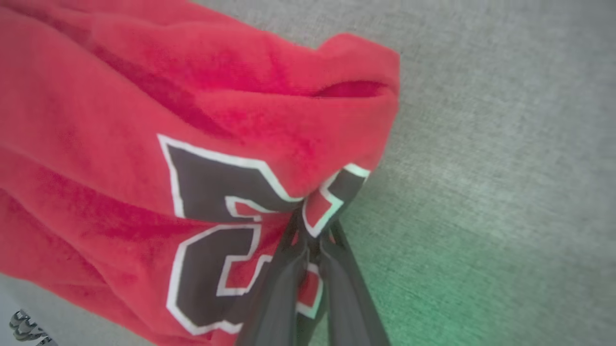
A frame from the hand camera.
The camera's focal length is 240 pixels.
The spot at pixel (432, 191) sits 91 mm from the camera.
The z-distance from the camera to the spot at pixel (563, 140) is 84 mm.
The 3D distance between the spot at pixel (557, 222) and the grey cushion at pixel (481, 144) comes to 39 mm.
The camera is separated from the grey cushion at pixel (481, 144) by 89 mm.
